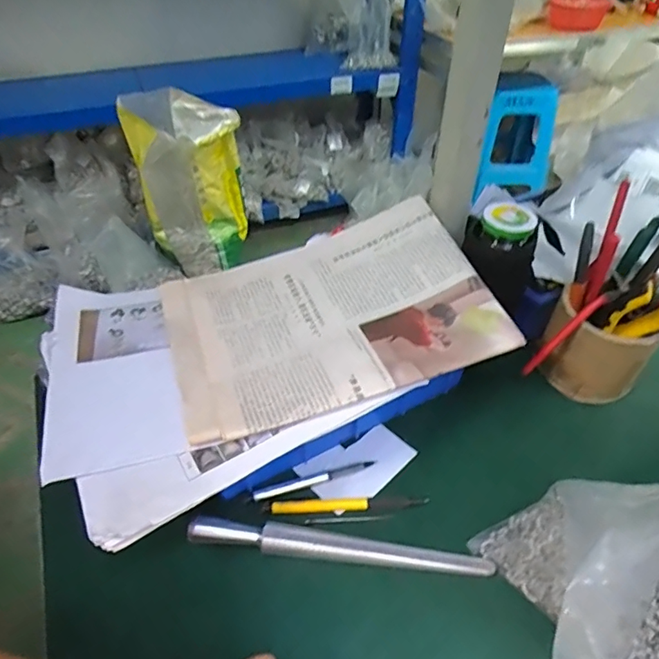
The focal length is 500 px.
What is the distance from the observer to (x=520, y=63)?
8.040ft

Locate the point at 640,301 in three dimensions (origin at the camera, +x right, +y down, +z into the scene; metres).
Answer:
(0.261, -0.023, 0.419)

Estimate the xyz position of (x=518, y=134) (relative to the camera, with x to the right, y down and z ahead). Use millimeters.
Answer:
(909, -940, 2403)

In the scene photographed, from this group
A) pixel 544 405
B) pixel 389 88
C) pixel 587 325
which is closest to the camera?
pixel 587 325

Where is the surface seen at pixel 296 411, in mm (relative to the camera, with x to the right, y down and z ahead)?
(-26, 63, 385)

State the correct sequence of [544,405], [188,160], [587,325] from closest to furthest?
[587,325], [544,405], [188,160]

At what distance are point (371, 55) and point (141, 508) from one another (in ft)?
5.92

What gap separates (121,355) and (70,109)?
2.47 m

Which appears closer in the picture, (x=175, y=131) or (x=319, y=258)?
(x=319, y=258)

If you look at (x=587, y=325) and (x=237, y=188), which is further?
(x=237, y=188)

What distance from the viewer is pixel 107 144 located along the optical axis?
2030 millimetres

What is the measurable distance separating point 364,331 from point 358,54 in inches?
66.38

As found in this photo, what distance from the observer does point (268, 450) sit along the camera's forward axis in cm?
37.3

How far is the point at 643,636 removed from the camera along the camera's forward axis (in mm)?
348

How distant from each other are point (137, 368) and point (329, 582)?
239 millimetres

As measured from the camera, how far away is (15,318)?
199.8 cm

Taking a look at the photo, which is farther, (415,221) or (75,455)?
(415,221)

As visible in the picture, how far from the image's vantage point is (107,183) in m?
2.13

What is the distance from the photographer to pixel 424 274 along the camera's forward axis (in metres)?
0.48

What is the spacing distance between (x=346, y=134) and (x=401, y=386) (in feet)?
6.29

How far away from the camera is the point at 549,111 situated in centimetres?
203.9

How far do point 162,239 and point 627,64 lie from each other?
7.327ft

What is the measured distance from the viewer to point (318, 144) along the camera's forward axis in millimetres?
2018
